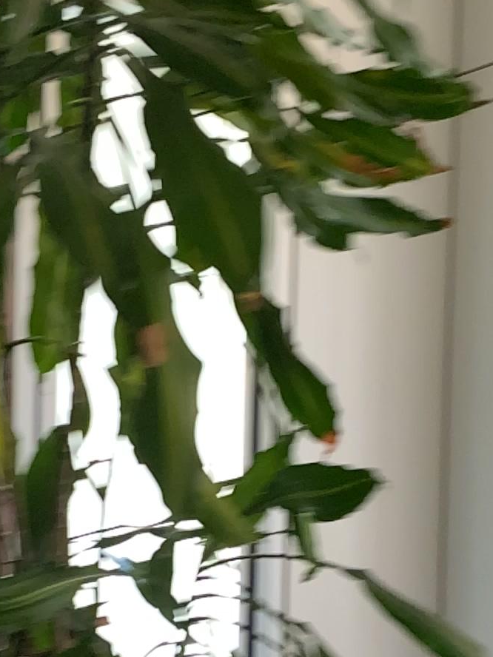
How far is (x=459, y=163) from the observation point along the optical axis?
2218 mm

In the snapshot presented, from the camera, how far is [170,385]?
0.80 meters

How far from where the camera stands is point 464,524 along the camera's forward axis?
2133 millimetres

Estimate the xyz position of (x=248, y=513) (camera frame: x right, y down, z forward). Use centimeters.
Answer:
(0, 16, 99)

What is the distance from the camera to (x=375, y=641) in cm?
207

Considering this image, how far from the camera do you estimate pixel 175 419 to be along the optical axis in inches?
31.0

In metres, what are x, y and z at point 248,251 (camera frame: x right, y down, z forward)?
(0.00, -0.05, 0.87)

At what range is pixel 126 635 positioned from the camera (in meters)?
1.26

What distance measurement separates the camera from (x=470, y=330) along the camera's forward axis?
2.16m

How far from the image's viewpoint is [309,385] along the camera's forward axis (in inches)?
52.0

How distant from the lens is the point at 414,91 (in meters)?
1.14

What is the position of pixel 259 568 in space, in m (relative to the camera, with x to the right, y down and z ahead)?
(0.02, 0.38, 1.86)
